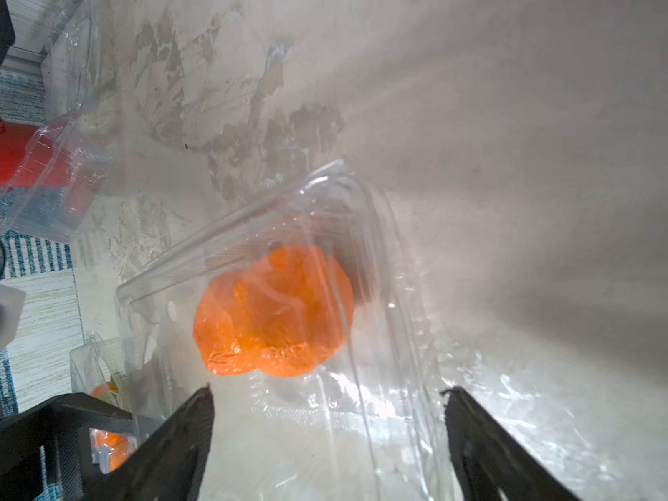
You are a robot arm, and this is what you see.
Along the camera's viewing axis, the spot at [657, 311] is 9 cm out.
Looking through the camera, the spot at [641, 254] is about 9 cm away.
Seen from the camera, the spot at [606, 183] lies at a depth of 10 cm.
Depth-wise, of the spot at [213, 118] and the spot at [566, 107], the nearer is the spot at [566, 107].
Relative to the camera, the spot at [67, 26] sits at a depth of 38 cm.
